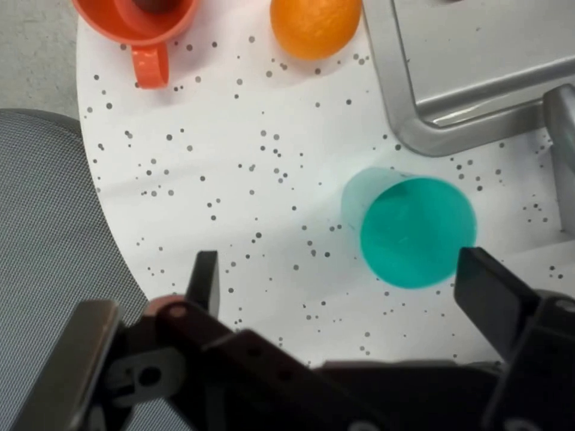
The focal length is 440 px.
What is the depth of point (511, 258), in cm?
25.5
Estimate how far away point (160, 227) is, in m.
0.25
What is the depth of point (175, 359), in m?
0.10
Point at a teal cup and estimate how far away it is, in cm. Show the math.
Pixel: (417, 234)
Edge pixels: (395, 285), (417, 175)
Span in the image = √((417 - 395)² + (285 - 175)²) = 112 px
Real span ≈ 4.7 cm
Depth = focal length × real span / span in the image = 440 × 4.7 / 112 = 18.5 cm
